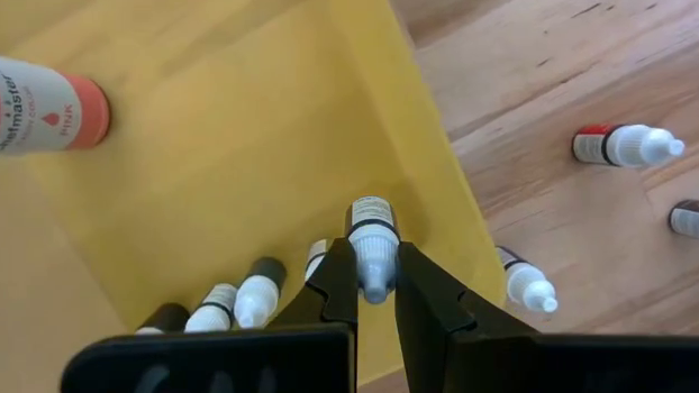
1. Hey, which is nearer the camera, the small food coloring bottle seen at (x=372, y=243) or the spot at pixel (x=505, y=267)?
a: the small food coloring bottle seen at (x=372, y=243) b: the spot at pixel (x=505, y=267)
a
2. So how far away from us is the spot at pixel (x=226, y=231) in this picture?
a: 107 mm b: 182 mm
b
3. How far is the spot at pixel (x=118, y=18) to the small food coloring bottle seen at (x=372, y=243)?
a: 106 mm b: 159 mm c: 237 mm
b
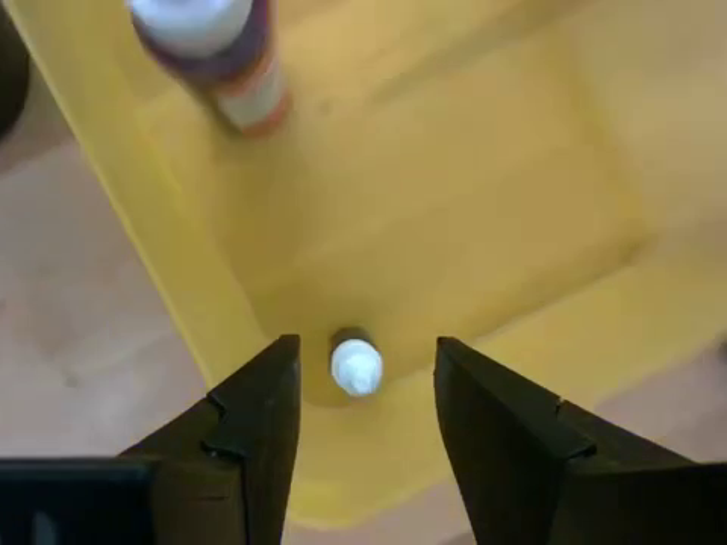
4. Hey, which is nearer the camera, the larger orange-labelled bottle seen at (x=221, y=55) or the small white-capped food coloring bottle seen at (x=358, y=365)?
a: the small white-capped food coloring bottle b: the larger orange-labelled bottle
b
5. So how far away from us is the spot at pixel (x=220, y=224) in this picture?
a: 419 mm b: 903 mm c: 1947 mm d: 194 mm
d
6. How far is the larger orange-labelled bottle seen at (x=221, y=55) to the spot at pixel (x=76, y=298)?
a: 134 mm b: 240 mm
a
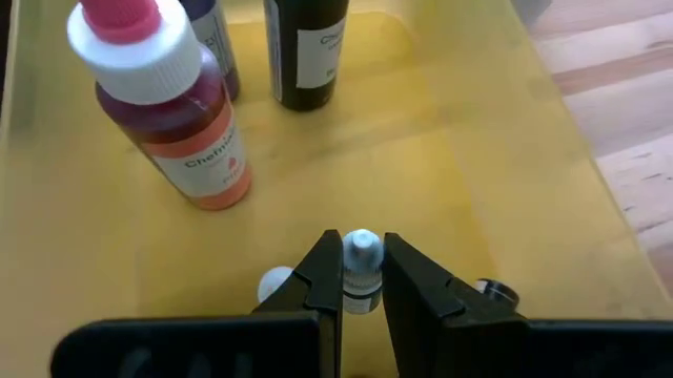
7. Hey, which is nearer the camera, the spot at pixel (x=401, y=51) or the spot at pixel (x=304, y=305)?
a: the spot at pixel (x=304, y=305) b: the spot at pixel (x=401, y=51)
a
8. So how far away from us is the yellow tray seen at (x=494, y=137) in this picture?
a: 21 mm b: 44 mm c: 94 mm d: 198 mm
d
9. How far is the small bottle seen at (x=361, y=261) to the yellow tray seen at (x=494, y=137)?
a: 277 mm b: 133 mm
b
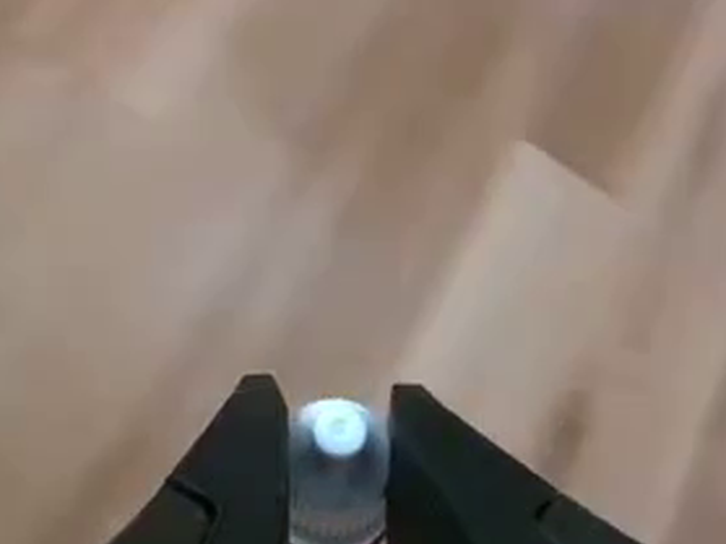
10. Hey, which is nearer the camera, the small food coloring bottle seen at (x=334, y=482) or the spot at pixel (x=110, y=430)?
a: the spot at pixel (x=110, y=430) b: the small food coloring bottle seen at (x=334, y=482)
b
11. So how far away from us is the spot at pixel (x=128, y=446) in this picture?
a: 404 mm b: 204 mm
b
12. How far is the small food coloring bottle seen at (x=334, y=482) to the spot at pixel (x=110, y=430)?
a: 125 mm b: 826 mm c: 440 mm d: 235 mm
a
